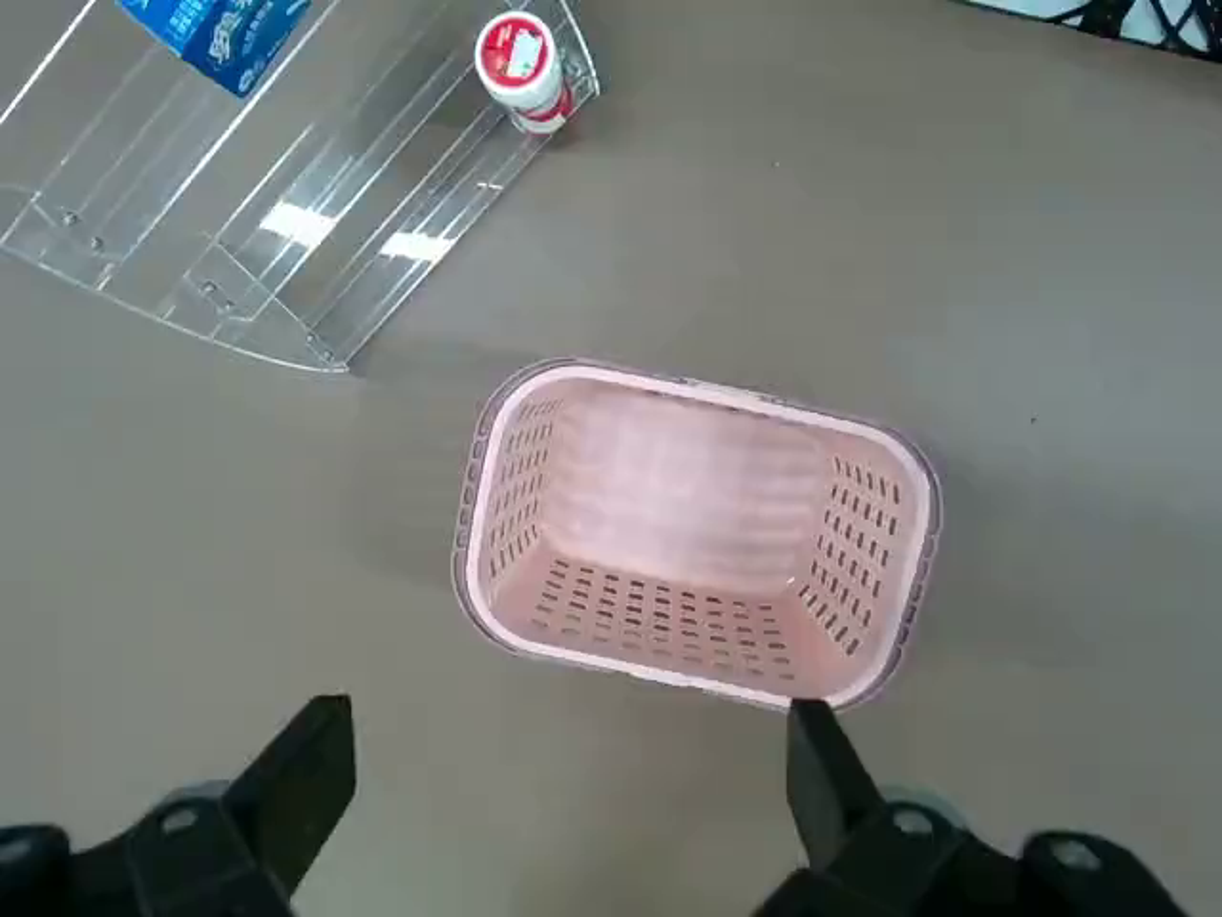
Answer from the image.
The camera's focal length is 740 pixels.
Starting at the small white red-capped bottle at (518,63) in the picture, which horizontal direction leads away from the blue packet at (210,29), left or right?
A) right B) left
A
If the small white red-capped bottle at (518,63) started tipping sideways toward the blue packet at (210,29), which side of the small white red-capped bottle at (518,63), right or left as the camera sees it, would need a brace?
A) left B) right
A
